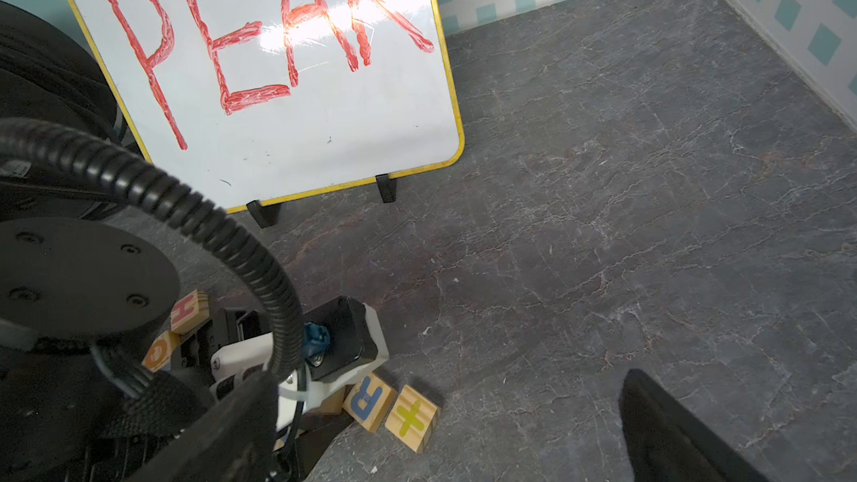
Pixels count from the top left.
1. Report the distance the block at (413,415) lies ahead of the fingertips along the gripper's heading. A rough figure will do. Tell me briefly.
Roughly 102 mm.
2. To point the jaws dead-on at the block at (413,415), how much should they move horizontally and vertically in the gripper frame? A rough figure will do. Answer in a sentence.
The sideways and vertical offset from the gripper's axis to the block at (413,415) is 28 mm to the left and 160 mm down.
